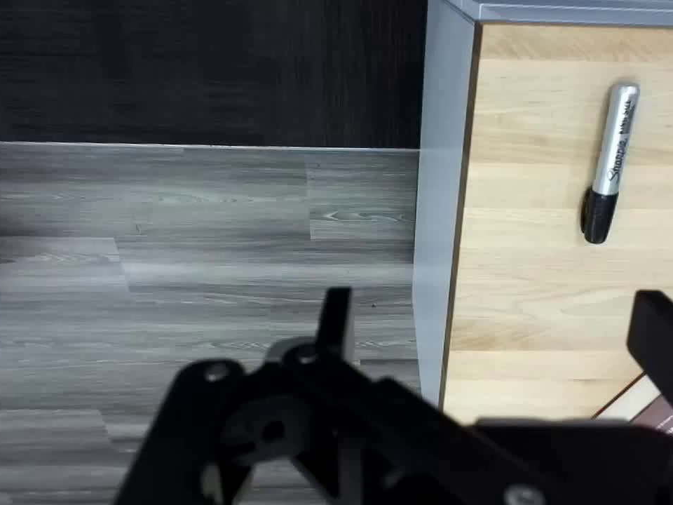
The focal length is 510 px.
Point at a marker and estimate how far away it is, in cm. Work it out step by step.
Pixel: (601, 197)
Edges: (589, 242), (629, 83)
Apparent size = sqrt((629 - 589)**2 + (242 - 83)**2) = 164 px
True size ~ 13.7 cm
Distance from the camera = focal length * true size / apparent size = 510 * 13.7 / 164 = 42.6 cm
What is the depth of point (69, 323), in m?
1.551
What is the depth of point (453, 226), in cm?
49.7
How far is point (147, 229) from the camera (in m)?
1.396
